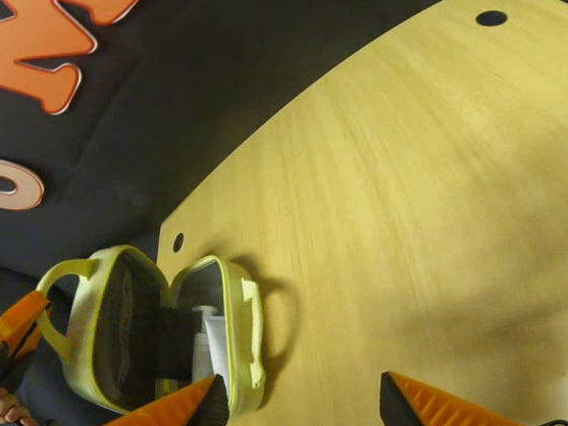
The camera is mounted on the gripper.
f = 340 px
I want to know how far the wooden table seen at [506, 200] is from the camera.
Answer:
The wooden table seen at [506, 200] sits about 275 mm away.
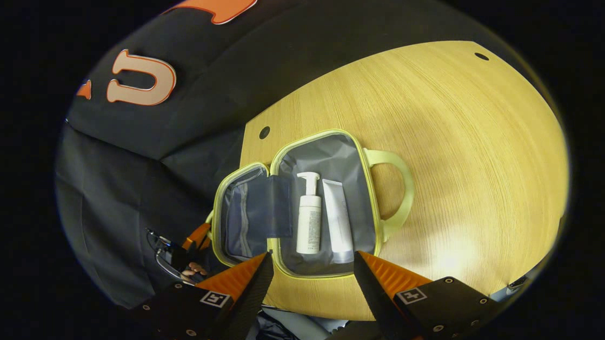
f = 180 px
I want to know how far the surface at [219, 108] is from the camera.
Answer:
The surface at [219, 108] sits about 481 mm away.
